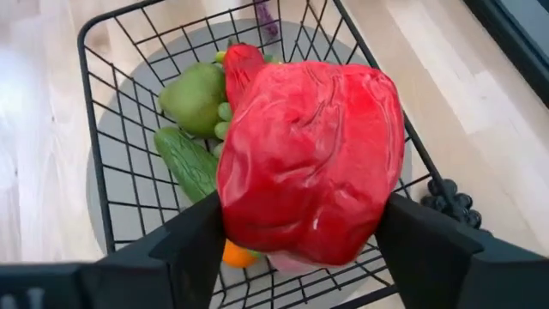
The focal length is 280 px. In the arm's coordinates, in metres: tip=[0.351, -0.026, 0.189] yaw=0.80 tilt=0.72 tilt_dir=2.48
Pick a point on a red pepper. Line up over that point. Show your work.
Red pepper: at (310, 168)
Spot straight below the gripper: (302, 201)
Gap right in the picture ≈ 0.002 m
Gap up in the picture ≈ 0.002 m
Picture right, in the arm's axes = (cos(yaw), sin(yaw)) = (cos(0.80), sin(0.80)) = (0.697, 0.717)
Picture up, in the arm's axes = (-sin(yaw), cos(yaw)) = (-0.717, 0.697)
Move = gap right × picture right + gap up × picture up = 0.002 × (0.697, 0.717) + 0.002 × (-0.717, 0.697) = (0.000, 0.003) m
New position = tip + move = (0.351, -0.026) + (0.000, 0.003) = (0.351, -0.023) m
Length of the move = √(0.000² + 0.003²) = 0.003 m
Lined up before the move (within 0.02 m)? 0.003 < 0.02, so yes
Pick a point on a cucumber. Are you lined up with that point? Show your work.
Cucumber: at (191, 162)
Spot straight below the gripper: (302, 201)
Gap right in the picture ≈ -0.099 m
Gap up in the picture ≈ 0.060 m
Picture right, in the arm's axes = (cos(yaw), sin(yaw)) = (cos(0.80), sin(0.80)) = (0.697, 0.717)
Picture up, in the arm's axes = (-sin(yaw), cos(yaw)) = (-0.717, 0.697)
Move = gap right × picture right + gap up × picture up = -0.099 × (0.697, 0.717) + 0.060 × (-0.717, 0.697) = (-0.112, -0.029) m
New position = tip + move = (0.351, -0.026) + (-0.112, -0.029) = (0.239, -0.055) m
Length of the move = √((-0.112)² + (-0.029)²) = 0.116 m
Lined up (within 0.02 m)? 0.116 ≥ 0.02, so no
